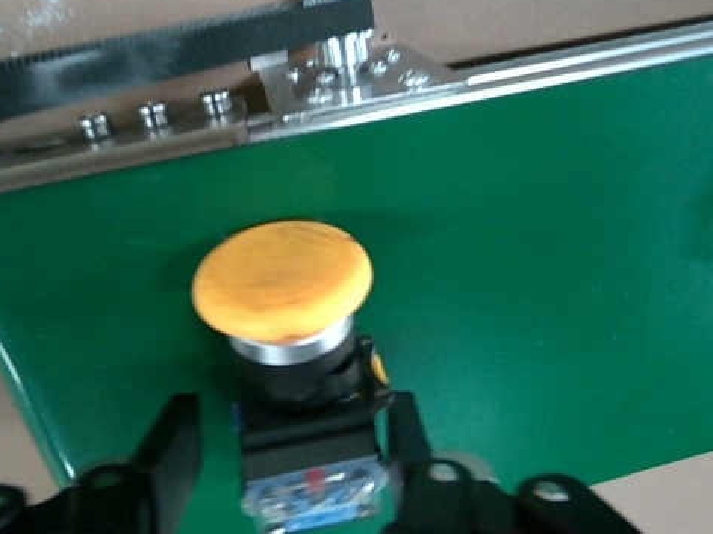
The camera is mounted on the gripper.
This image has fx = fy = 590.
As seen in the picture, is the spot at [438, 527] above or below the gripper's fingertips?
Below.
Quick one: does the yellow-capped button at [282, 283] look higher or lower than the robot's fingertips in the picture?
Higher.
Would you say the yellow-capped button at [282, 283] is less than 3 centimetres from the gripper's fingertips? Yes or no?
No.
